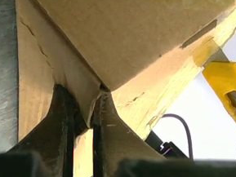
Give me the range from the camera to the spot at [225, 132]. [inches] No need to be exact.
32
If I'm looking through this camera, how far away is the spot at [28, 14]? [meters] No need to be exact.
0.11
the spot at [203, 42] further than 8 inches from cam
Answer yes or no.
No.
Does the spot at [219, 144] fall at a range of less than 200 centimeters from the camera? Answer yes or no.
Yes.
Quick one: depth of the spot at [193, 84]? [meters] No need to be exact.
0.83
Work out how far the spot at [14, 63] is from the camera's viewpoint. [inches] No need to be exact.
6
